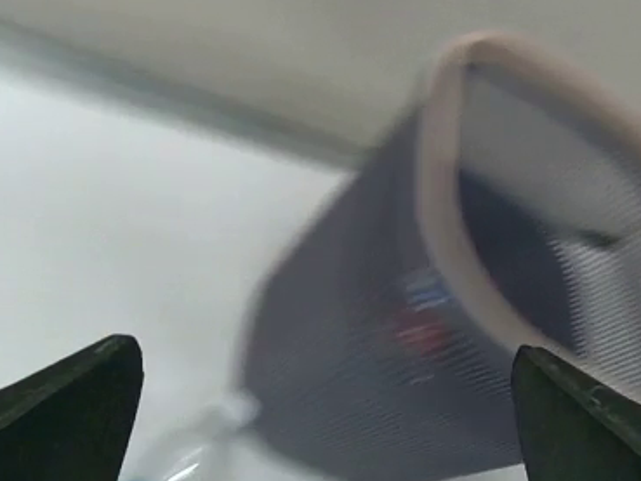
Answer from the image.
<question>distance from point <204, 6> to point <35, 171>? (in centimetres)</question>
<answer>20.7</answer>
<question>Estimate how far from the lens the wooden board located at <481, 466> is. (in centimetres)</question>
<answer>not in view</answer>
